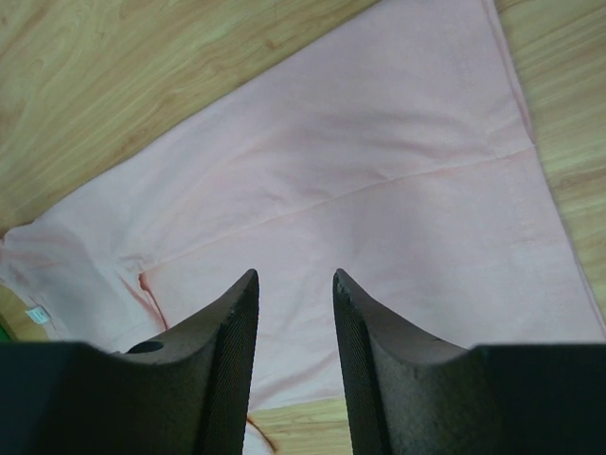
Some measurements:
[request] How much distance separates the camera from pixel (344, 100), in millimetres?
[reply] 283 millimetres.
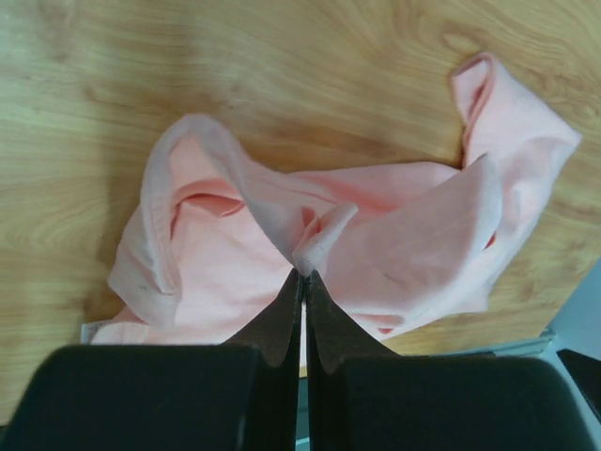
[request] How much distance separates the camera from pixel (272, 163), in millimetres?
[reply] 256 millimetres.
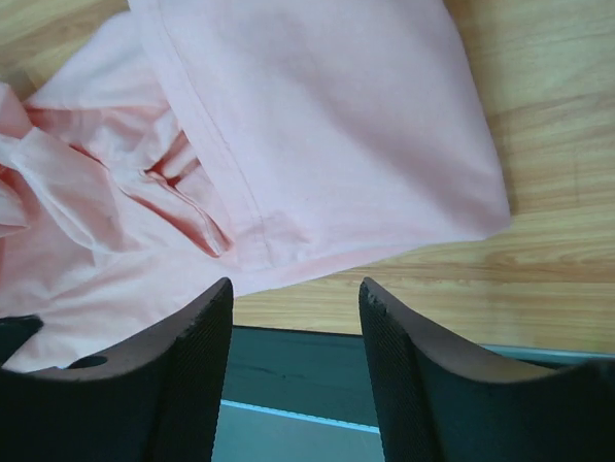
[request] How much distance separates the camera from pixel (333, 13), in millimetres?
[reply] 192 millimetres.
